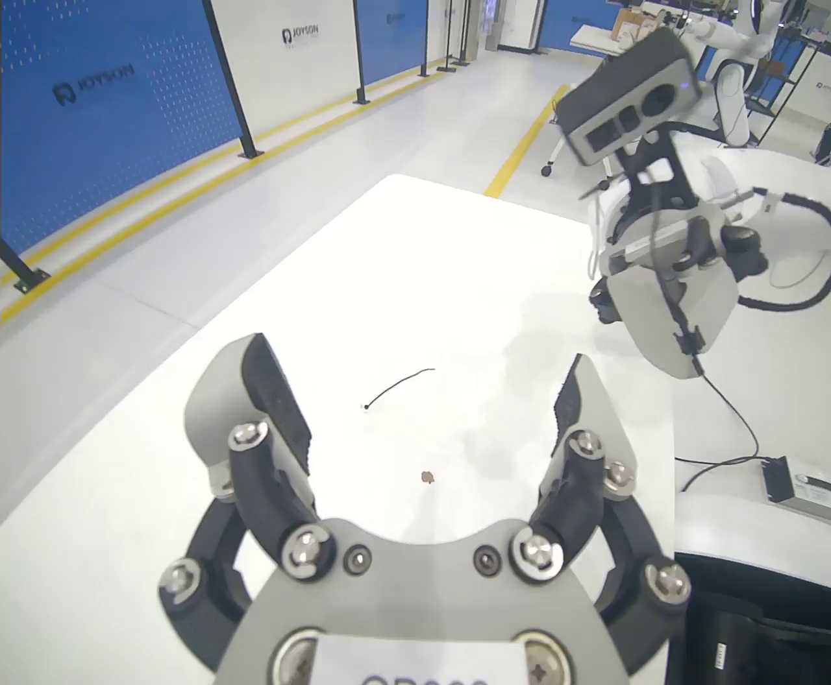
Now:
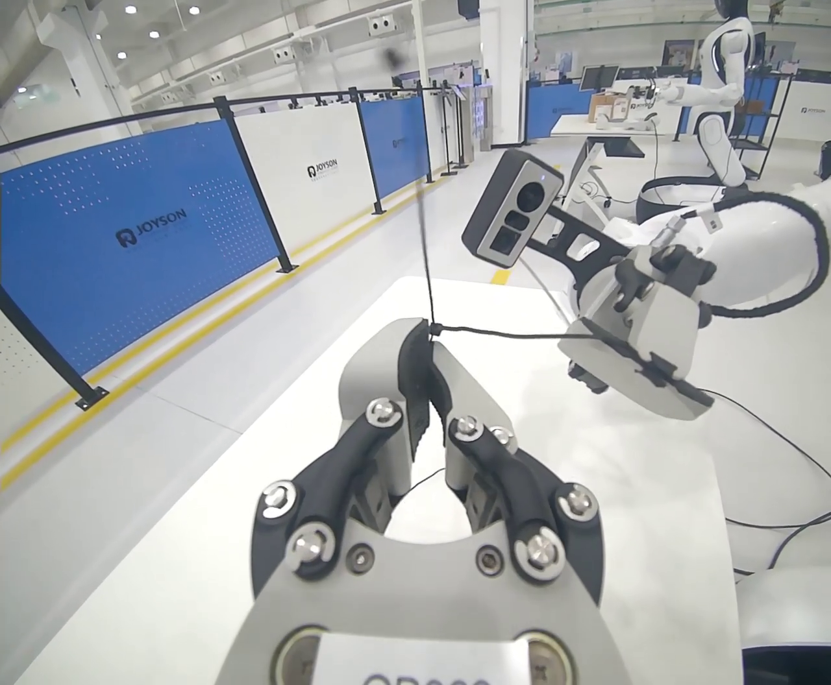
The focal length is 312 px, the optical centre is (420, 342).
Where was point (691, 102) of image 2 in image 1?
[719, 44]
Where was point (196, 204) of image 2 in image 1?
[145, 58]
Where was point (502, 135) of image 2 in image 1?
[512, 36]
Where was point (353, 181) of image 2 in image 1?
[335, 58]
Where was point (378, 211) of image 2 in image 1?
[360, 101]
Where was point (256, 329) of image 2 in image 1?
[215, 221]
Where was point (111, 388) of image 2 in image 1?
[52, 271]
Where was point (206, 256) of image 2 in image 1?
[156, 126]
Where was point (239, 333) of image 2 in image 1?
[195, 223]
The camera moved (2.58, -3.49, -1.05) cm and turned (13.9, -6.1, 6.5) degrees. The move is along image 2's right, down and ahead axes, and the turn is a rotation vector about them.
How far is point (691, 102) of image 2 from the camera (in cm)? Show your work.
Same point in image 1: (719, 44)
Lens distortion: too large to triangulate
Estimated depth ≈ 155.9 cm
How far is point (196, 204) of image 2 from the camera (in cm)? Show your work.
Same point in image 1: (145, 58)
Lens distortion: too large to triangulate
Estimated depth ≈ 179.7 cm
